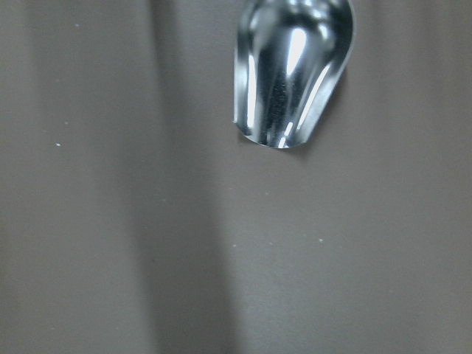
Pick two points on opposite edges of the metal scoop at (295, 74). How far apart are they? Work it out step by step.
Real size ≈ 10.2 cm
Opposite edges: (233, 74), (341, 74)
Apparent size = 341 - 233 = 108 px
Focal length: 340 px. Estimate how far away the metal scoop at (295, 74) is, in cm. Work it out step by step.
Depth = focal length · real size / apparent size = 340 · 10.2 / 108 = 32.1 cm
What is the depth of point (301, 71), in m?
0.317
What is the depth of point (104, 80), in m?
0.334
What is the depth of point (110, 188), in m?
0.340
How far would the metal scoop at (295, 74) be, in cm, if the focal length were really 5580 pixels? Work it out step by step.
Depth = focal length · real size / apparent size = 5580 · 10.2 / 108 = 527.0 cm
